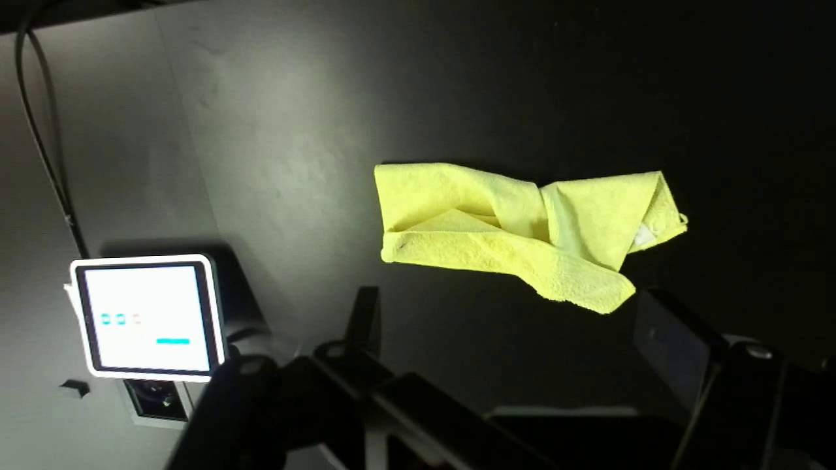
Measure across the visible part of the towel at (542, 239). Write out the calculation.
Actual size ≈ 32.4 cm
Endpoints: (383, 233), (662, 244)
Size in the image = √((662 − 383)² + (244 − 233)²) = 279 px
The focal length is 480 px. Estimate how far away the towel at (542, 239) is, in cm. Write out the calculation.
Distance = focal length × actual size ÷ size in the image = 480 × 32.4 ÷ 279 = 55.7 cm
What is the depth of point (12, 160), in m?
0.769
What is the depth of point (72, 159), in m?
0.733
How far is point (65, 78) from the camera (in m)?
0.674
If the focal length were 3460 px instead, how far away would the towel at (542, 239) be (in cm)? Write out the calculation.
Distance = focal length × actual size ÷ size in the image = 3460 × 32.4 ÷ 279 = 401.8 cm
